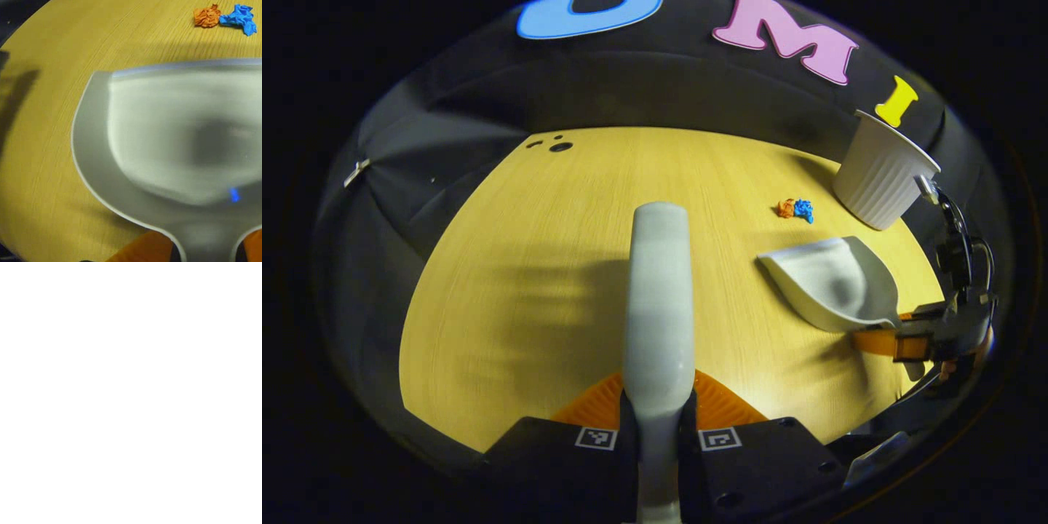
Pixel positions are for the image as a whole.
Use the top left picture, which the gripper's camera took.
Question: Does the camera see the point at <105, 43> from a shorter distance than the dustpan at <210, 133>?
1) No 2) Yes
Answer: 1

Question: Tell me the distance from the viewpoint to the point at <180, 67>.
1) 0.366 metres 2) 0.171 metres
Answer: 2

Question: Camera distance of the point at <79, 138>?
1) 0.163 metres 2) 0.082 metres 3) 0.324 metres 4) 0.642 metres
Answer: 1

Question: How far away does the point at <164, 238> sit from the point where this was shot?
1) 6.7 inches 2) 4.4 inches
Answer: 2

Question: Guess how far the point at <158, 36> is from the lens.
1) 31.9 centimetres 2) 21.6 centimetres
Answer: 2

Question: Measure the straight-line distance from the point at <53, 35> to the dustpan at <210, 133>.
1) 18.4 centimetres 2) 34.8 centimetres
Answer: 2

